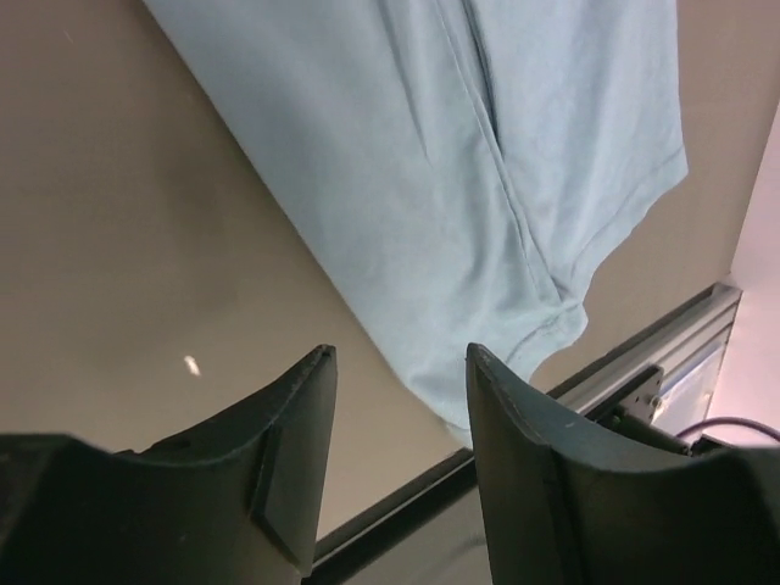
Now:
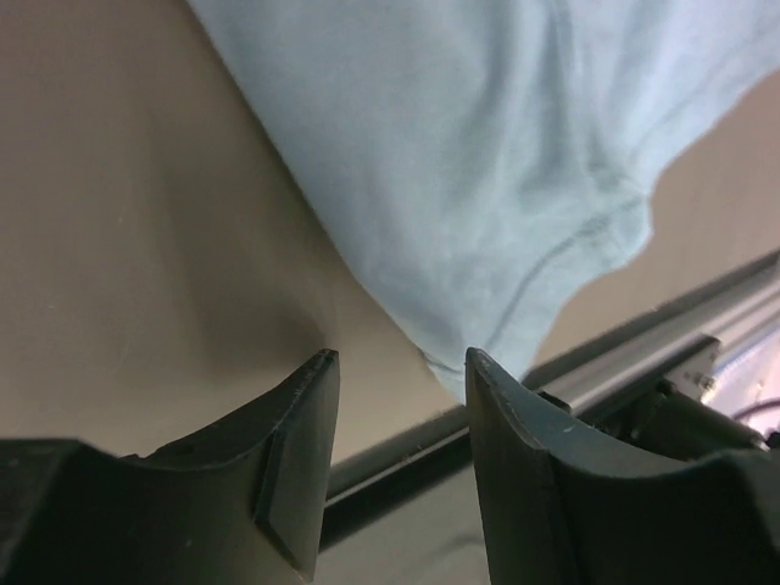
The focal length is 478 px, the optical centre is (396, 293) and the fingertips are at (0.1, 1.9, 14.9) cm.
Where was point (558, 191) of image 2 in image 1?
[523, 309]
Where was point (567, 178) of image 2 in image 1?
[527, 303]
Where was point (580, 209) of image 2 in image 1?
[539, 314]
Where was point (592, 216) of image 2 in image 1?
[547, 316]
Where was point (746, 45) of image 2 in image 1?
[648, 177]
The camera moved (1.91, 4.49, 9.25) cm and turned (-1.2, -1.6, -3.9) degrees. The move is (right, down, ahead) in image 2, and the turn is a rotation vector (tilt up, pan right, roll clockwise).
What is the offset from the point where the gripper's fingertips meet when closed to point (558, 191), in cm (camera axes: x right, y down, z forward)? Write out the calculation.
Match in image 1: (523, 309)
Lens distortion: small
Corrected for the turn = (523, 309) rotated by (1.2, 1.6, 3.9) degrees = (536, 308)
Shift in y = 308 - 191 = 117 px
Pixels from centre = 308 - 293 = 15 px
Depth = (focal length * move down - pixels from centre * move ahead) / shift = (478 * 4.49 - 15 * 9.25) / 117 = (2146.22 - 138.75) / 117 = 2007.47 / 117 = 17.2 cm
Right of the camera = (x - centre x) * depth / focal length = (558 - 396) * 17.2 / 478 = 5.8 cm
Down from the camera = (y - centre y) * depth / focal length = (191 - 293) * 17.2 / 478 = -3.7 cm
From the fingertips = (right, down, depth) - fingertips = (5.8, -3.7, 17.2) - (0.1, 1.9, 14.9) = (5.7, -5.6, 2.3) cm
Between the fingers? no
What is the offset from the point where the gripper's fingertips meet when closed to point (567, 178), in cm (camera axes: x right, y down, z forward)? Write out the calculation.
Match in image 1: (527, 303)
Lens distortion: small
Corrected for the turn = (527, 303) rotated by (1.2, 1.6, 3.9) degrees = (541, 302)
Shift in y = 302 - 178 = 124 px
Pixels from centre = 302 - 293 = 9 px
Depth = (focal length * move down - pixels from centre * move ahead) / shift = (478 * 4.49 - 9 * 9.25) / 124 = (2146.22 - 83.25) / 124 = 2062.97 / 124 = 16.6 cm
Right of the camera = (x - centre x) * depth / focal length = (567 - 396) * 16.6 / 478 = 5.9 cm
Down from the camera = (y - centre y) * depth / focal length = (178 - 293) * 16.6 / 478 = -4.0 cm
From the fingertips = (right, down, depth) - fingertips = (5.9, -4.0, 16.6) - (0.1, 1.9, 14.9) = (5.8, -5.9, 1.7) cm
Between the fingers? no
